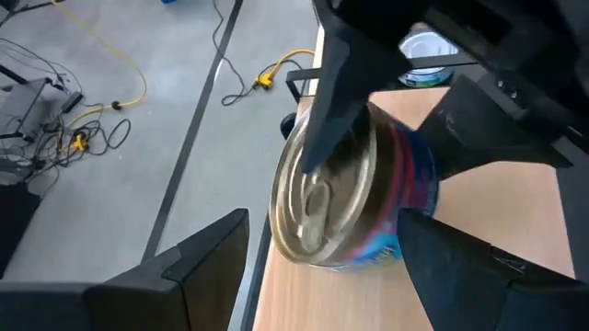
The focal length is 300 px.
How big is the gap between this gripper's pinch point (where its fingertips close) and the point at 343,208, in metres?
0.021

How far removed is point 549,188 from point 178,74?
222.1cm

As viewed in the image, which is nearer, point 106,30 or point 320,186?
point 320,186

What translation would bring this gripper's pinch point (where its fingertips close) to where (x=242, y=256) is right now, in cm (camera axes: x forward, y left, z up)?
(-1.4, 2.8, -0.9)

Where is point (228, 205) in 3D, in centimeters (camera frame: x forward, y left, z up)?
(148.4, 34.0, -18.4)

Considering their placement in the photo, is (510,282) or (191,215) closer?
(510,282)

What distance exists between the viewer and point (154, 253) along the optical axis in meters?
1.508

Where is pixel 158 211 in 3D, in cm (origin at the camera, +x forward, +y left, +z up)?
(161.3, 75.1, -23.1)

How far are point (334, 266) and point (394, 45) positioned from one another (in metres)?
0.097

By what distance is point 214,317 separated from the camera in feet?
0.242

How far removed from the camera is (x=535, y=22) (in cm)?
9.3

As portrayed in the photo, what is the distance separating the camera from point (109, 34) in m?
2.621

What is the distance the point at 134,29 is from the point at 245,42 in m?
1.220

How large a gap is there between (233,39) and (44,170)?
1.629m

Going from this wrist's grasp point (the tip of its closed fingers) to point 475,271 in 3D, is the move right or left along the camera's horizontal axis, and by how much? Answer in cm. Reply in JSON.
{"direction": "right", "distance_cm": 3.0}

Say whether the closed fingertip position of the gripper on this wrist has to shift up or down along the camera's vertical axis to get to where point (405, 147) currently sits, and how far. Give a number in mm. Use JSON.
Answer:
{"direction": "up", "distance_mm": 28}

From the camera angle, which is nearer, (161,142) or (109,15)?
(161,142)

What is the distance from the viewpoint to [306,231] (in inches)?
5.49

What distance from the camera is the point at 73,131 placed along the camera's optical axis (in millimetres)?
2176

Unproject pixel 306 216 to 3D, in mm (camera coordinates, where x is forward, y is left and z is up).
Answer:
(143, -4, -23)

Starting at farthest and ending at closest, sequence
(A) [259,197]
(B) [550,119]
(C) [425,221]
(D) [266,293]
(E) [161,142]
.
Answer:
1. (E) [161,142]
2. (A) [259,197]
3. (D) [266,293]
4. (B) [550,119]
5. (C) [425,221]

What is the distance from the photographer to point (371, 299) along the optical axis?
0.663 ft

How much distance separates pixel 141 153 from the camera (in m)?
1.851

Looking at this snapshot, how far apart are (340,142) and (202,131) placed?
1730mm

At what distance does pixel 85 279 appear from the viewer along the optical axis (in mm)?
1575

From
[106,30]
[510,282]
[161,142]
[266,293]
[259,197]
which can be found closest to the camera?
[510,282]

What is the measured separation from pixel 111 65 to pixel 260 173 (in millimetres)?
1809
